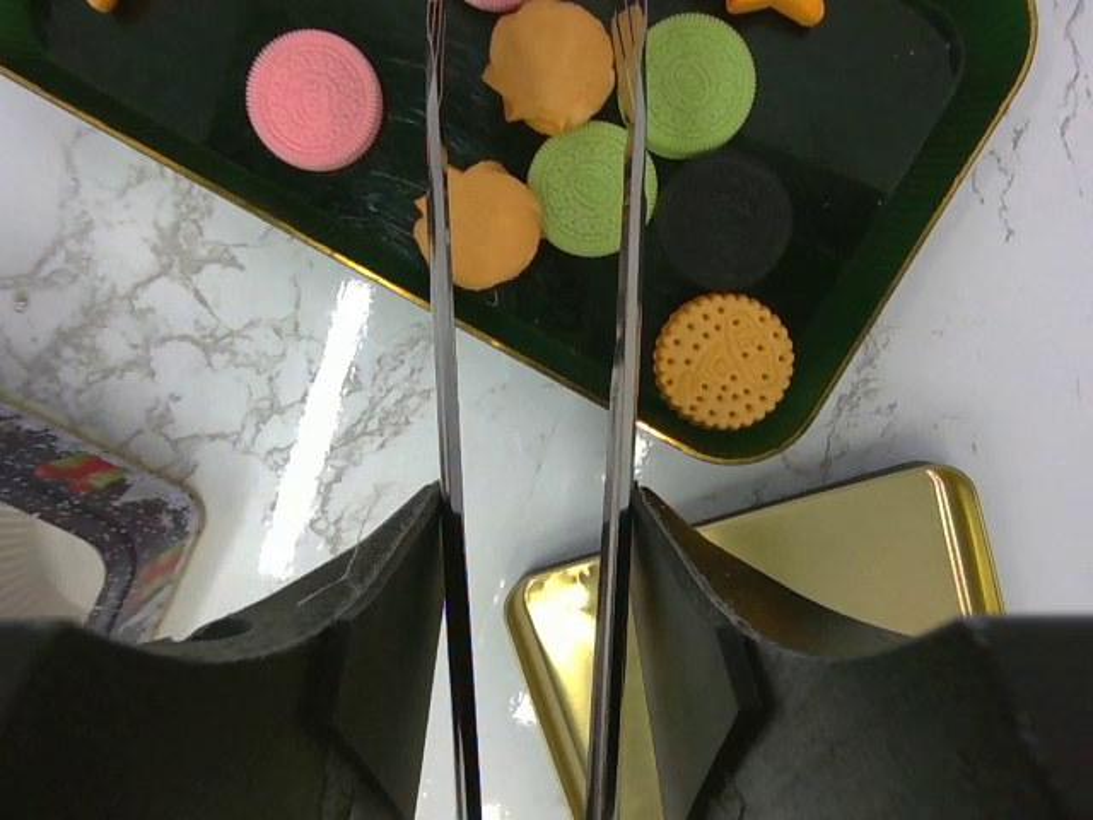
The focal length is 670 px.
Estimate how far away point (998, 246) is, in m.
0.24
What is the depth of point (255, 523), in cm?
25.6
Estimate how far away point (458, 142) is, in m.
0.23
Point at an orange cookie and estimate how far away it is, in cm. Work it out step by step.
Location: (723, 357)
Endpoints: (654, 362), (791, 362)
Span in pixels = 791 - 654 = 137 px
Actual span: about 4.7 cm
Depth = focal length * actual span / span in pixels = 670 * 4.7 / 137 = 23.0 cm
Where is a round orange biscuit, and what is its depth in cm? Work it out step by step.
Location: (496, 221)
Endpoints: (492, 161), (498, 283)
Span in pixels = sqrt((498 - 492)^2 + (283 - 161)^2) = 122 px
Actual span: about 4.0 cm
Depth = focal length * actual span / span in pixels = 670 * 4.0 / 122 = 22.0 cm
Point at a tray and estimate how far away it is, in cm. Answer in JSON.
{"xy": [878, 103], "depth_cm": 22.8}
